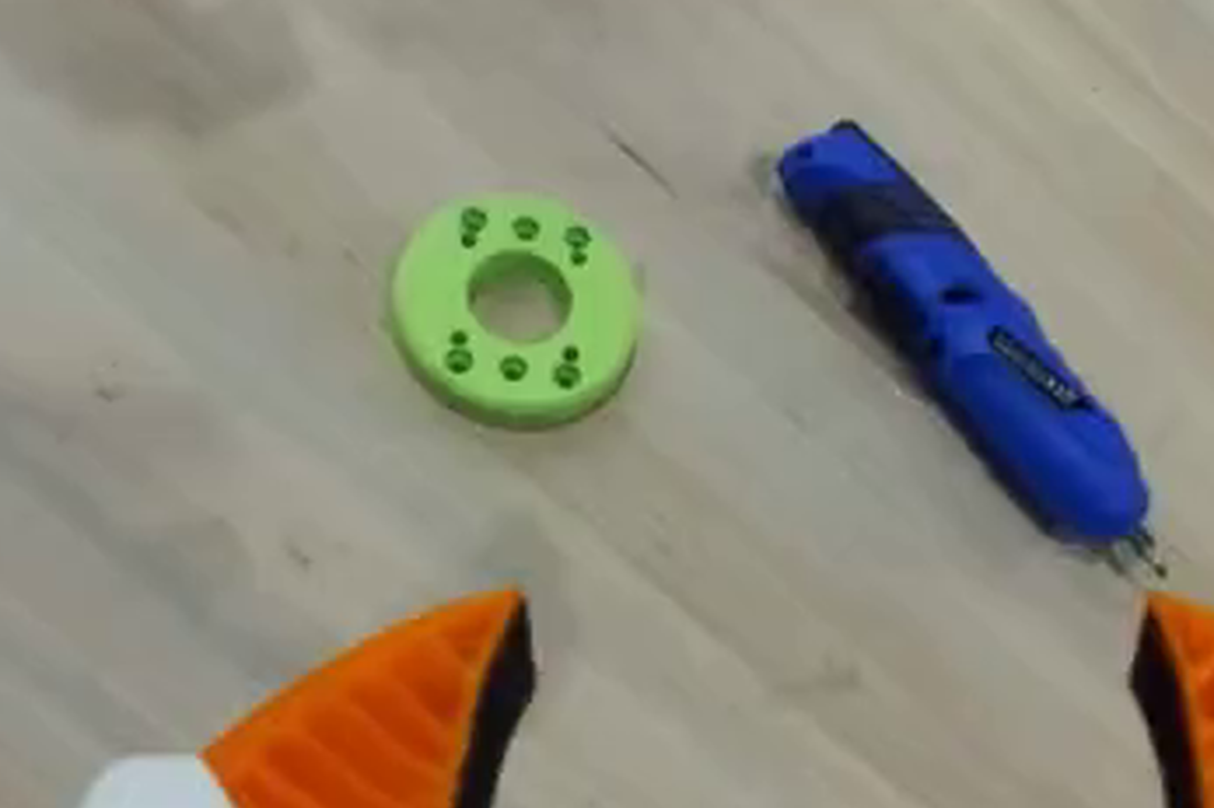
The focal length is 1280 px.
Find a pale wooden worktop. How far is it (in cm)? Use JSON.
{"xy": [15, 362], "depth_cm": 43.7}
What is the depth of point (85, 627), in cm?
42.1
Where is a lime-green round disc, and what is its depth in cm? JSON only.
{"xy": [516, 316], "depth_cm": 48.6}
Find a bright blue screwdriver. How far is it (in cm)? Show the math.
Location: (967, 334)
Opposite edges: (808, 138), (1147, 561)
Size in pixels = √((1147 − 808)² + (561 − 138)²) = 542 px
True size ≈ 22.3 cm
Distance = focal length × true size ÷ size in pixels = 1280 × 22.3 ÷ 542 = 52.7 cm
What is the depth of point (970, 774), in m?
0.493
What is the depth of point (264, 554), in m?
0.443
